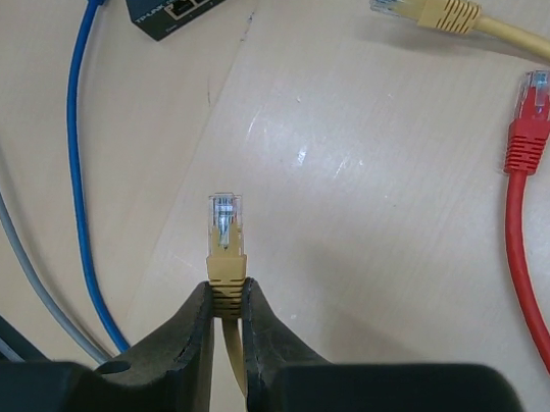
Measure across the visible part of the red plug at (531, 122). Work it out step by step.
True size ≈ 4.5 cm
Edge pixels: (518, 170), (546, 70)
Size in pixels = √((546 − 518)² + (170 − 70)²) = 104 px
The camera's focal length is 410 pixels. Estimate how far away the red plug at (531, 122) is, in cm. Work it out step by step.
Depth = focal length × true size ÷ size in pixels = 410 × 4.5 ÷ 104 = 17.7 cm
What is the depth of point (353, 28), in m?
0.203
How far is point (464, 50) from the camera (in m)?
0.182
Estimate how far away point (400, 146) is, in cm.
19.2
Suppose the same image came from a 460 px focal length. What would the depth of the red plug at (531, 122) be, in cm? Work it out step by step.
Depth = focal length × true size ÷ size in pixels = 460 × 4.5 ÷ 104 = 19.9 cm
